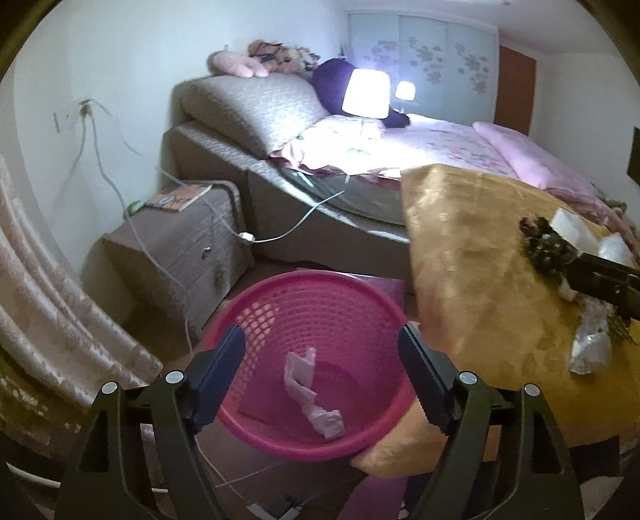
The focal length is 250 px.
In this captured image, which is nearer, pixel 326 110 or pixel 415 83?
pixel 326 110

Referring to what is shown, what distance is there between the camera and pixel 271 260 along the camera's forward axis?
1133 millimetres

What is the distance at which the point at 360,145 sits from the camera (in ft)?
3.28

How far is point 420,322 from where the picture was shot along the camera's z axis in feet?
0.75

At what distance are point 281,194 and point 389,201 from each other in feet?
1.27

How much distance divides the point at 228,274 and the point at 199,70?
1.01 meters

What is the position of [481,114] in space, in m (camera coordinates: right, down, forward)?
(2.313, -2.172, 2.472)

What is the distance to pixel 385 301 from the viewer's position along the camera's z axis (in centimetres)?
25.4

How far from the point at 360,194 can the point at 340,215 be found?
102 millimetres

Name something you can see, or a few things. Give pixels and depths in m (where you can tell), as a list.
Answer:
- crinkled clear wrapper [592, 340]
- lit lamp [366, 94]: 0.703 m
- pink plastic basket [320, 304]: 0.302 m
- grey nightstand [180, 248]: 0.678 m
- bed [400, 144]: 1.038 m
- pale curtain [48, 288]

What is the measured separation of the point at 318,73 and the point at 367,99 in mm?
893

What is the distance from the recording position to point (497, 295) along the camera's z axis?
0.594 ft

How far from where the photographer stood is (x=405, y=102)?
2.84 metres

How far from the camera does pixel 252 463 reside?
524mm

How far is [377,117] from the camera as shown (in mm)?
758

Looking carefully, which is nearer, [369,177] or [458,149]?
[369,177]

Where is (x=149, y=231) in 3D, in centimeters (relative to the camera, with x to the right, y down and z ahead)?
(-53.4, -10.8, 63.5)

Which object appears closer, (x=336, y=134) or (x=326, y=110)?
(x=336, y=134)
